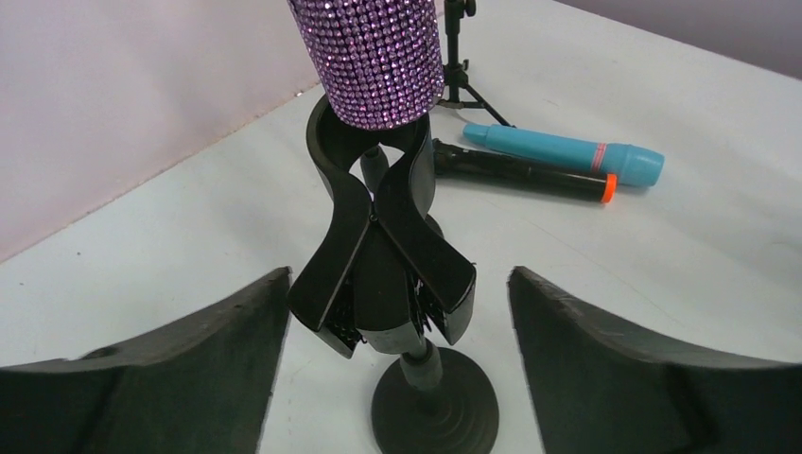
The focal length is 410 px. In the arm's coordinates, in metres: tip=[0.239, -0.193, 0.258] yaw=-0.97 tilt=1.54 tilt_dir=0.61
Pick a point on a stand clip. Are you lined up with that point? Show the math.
Stand clip: at (378, 228)
Where the gripper would land, going straight down: (399, 279)
Gap right in the image ≈ -0.001 m
Gap up in the image ≈ -0.003 m
Image right, in the arm's axes = (cos(yaw), sin(yaw)) = (cos(-0.97), sin(-0.97)) = (0.565, -0.825)
Image up, in the arm's axes = (-sin(yaw), cos(yaw)) = (0.825, 0.565)
Move = gap right × image right + gap up × image up = -0.001 × (0.565, -0.825) + (-0.003) × (0.825, 0.565) = (-0.003, -0.001) m
New position = tip + move = (0.239, -0.193) + (-0.003, -0.001) = (0.236, -0.194) m
Length of the move = √((-0.003)² + (-0.001)²) = 0.003 m
Lined up (within 0.02 m)? 0.003 < 0.02, so yes
